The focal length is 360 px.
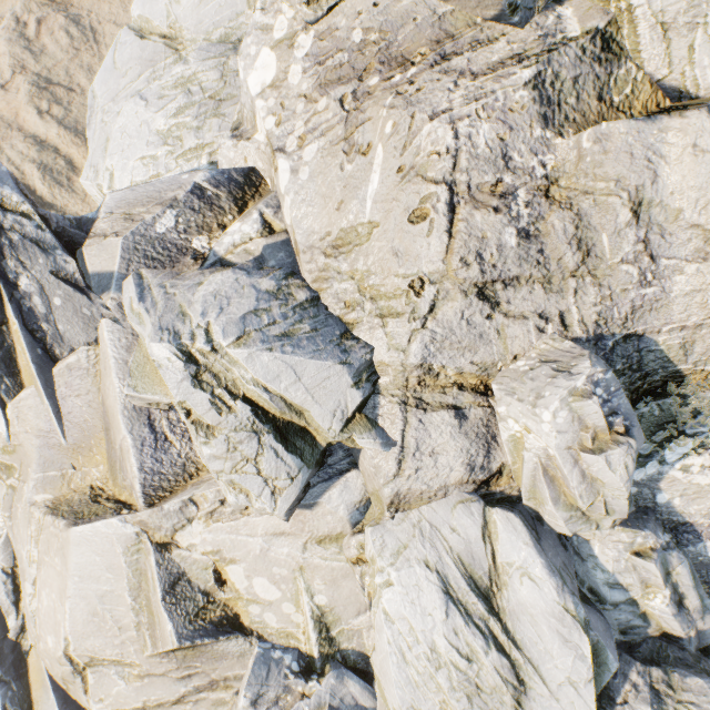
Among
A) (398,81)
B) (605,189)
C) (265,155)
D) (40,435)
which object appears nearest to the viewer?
(605,189)

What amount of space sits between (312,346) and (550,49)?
303 inches

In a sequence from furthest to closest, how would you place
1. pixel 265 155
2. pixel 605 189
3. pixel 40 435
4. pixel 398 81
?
pixel 40 435 → pixel 265 155 → pixel 398 81 → pixel 605 189

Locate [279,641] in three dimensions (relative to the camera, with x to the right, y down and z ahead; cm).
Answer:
(-206, 778, 963)

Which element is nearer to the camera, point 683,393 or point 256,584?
point 683,393

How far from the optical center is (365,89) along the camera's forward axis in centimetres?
792

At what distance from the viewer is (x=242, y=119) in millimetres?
9664

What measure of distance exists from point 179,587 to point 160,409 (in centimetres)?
477

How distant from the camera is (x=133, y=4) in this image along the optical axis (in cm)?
1411

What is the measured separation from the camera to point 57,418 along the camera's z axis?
9539mm

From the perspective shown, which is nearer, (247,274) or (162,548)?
(247,274)

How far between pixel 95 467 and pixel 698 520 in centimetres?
1526

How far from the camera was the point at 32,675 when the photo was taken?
10562 millimetres

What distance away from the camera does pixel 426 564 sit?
8.27 metres

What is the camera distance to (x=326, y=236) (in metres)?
8.41

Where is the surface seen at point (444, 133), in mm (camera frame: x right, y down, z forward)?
(1833, -4542, 7285)

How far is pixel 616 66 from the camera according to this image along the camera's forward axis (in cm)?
714

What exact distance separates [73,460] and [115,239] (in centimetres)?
611

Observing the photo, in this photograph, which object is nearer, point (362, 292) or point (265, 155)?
point (362, 292)

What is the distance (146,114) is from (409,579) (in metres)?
16.7

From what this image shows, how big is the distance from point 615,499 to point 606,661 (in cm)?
363

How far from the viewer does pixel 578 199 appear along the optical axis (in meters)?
7.46

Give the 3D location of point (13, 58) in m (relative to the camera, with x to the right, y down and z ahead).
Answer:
(-17.85, -15.53, 18.58)
